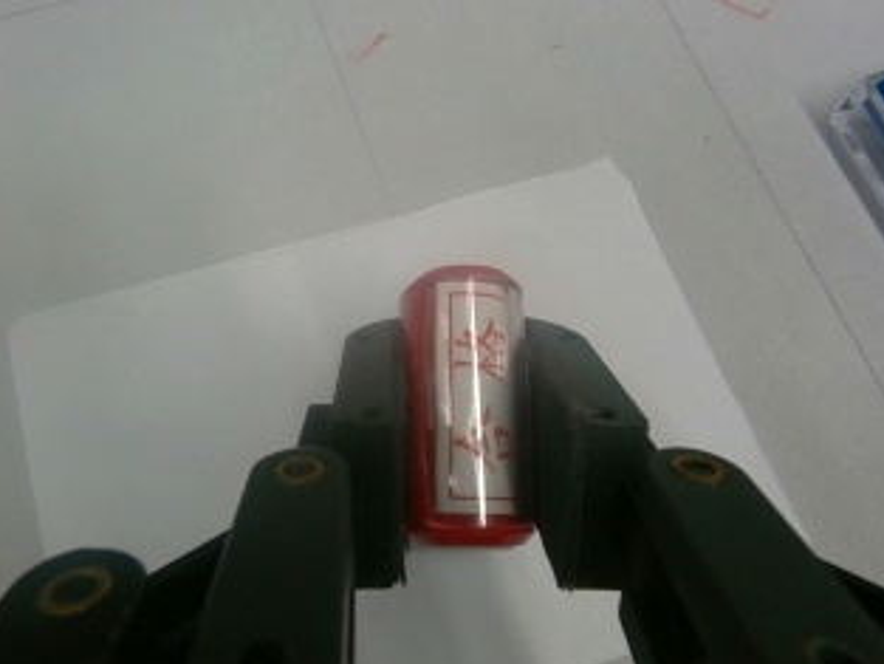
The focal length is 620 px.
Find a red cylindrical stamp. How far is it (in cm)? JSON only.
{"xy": [461, 303], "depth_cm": 9.6}
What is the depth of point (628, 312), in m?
0.142
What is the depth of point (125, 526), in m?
0.127
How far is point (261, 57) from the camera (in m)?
0.161
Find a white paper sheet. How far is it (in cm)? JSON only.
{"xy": [176, 371], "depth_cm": 13.6}
